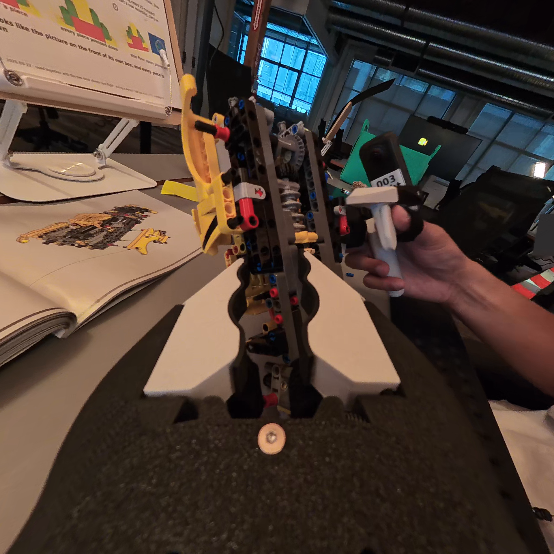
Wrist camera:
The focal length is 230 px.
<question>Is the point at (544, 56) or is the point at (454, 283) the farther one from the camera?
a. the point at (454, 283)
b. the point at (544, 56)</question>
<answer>b</answer>
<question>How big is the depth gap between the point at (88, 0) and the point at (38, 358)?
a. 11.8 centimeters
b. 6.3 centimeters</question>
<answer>a</answer>
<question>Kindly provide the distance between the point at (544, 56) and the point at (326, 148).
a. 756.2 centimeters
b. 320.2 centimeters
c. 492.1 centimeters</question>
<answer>c</answer>
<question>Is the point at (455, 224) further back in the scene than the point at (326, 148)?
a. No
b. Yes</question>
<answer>a</answer>
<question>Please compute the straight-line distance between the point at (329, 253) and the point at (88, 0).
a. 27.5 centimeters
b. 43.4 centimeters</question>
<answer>b</answer>
